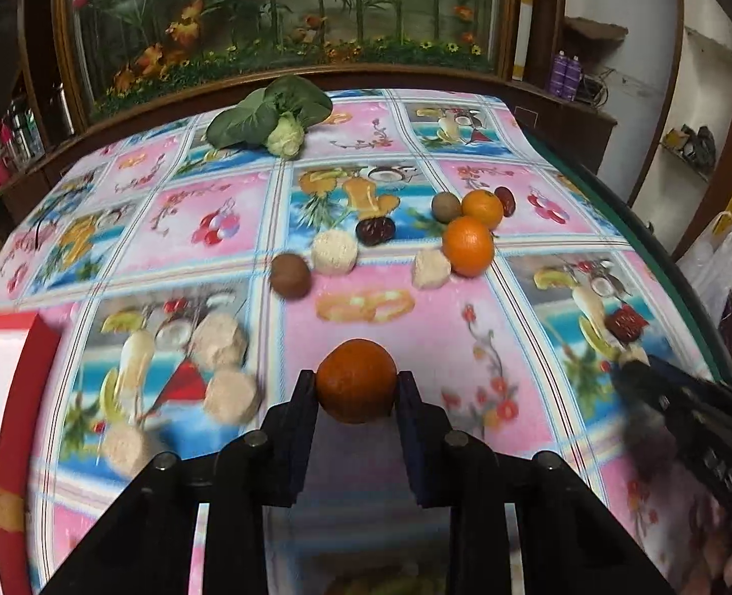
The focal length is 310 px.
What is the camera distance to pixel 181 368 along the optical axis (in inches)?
5.37

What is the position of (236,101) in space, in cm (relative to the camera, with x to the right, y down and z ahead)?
(-45.2, -69.4, 87.7)

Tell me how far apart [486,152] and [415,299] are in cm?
25.4

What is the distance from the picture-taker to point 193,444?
11.3 centimetres

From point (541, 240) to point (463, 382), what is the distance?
14.3 cm

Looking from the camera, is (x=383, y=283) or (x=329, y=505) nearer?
(x=329, y=505)

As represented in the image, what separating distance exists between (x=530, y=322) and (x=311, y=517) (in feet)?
0.490

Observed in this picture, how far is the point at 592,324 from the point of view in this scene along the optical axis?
0.161 metres

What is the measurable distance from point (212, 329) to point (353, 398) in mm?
76

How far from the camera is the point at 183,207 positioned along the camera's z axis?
0.235m

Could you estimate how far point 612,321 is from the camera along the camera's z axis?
154mm

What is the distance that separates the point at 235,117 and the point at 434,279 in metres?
0.279

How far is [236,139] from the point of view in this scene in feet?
0.948

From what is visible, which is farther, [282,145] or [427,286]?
[282,145]

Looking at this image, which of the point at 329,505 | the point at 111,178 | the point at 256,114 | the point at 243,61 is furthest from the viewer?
the point at 243,61

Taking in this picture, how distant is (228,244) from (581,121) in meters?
1.417

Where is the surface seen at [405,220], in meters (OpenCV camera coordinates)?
(0.028, -0.055, 0.218)

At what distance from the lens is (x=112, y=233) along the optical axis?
0.706ft

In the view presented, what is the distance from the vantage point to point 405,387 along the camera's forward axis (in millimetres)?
105

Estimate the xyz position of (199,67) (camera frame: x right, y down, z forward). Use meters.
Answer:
(-0.604, -0.850, 0.794)

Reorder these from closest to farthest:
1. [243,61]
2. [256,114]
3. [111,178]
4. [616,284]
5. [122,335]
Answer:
[122,335] < [616,284] < [256,114] < [111,178] < [243,61]

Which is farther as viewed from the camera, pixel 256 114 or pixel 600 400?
pixel 256 114

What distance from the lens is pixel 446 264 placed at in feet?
0.563
